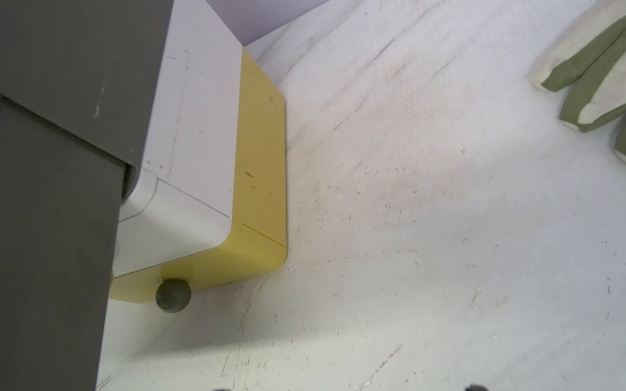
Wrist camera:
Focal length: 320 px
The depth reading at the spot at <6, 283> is 127 mm.
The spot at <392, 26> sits 349 mm from the camera.
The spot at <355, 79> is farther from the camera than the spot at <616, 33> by 126 mm.
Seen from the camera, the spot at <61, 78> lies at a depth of 169 mm.
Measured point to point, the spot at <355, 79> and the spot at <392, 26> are 67 mm apart.
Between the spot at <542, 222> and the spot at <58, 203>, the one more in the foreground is the spot at <58, 203>.
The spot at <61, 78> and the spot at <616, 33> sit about 347 mm from each other.
